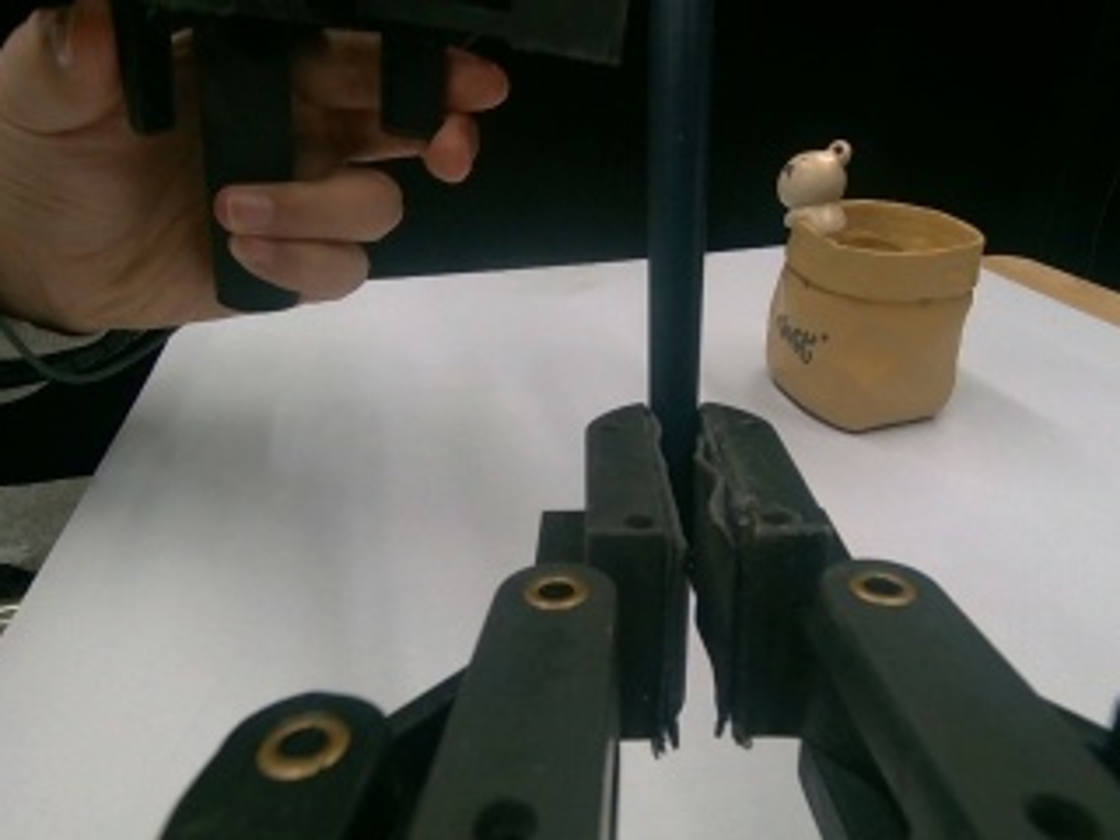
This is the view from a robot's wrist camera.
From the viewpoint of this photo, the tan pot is 28.3 cm away.
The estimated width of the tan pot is 7.6 cm.
